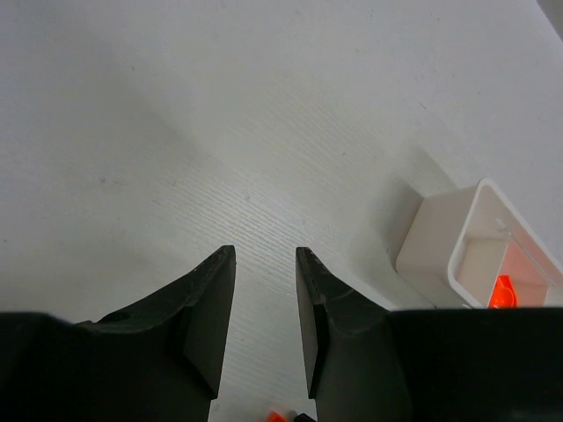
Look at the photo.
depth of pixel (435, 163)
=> Maybe 33.5 centimetres.
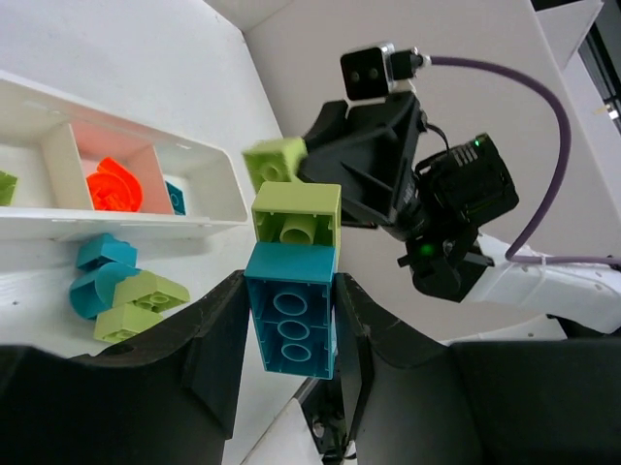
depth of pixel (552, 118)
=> Maybe 70.2 centimetres.
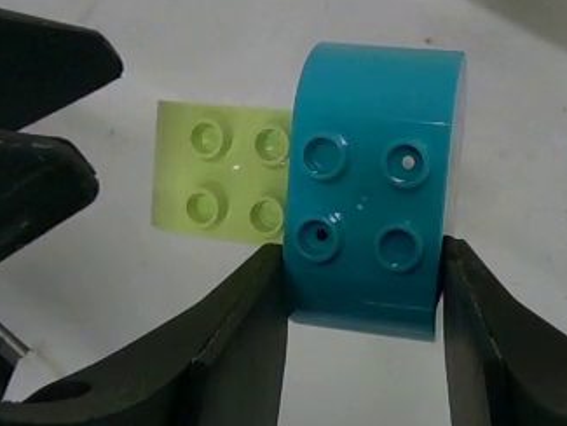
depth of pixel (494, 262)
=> Maybe 24.2 centimetres.
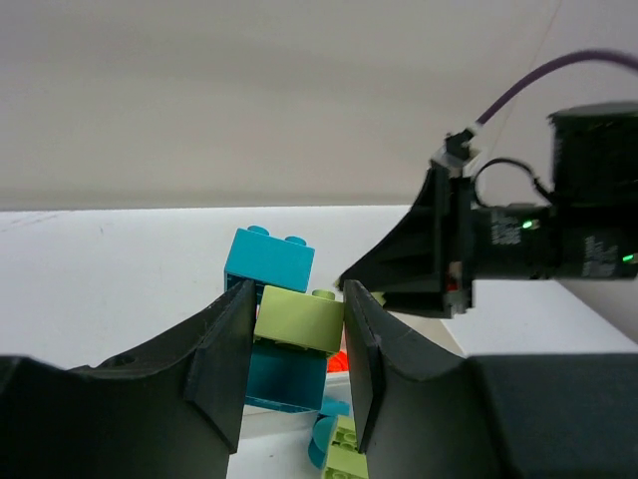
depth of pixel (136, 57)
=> Maybe 56.8 centimetres.
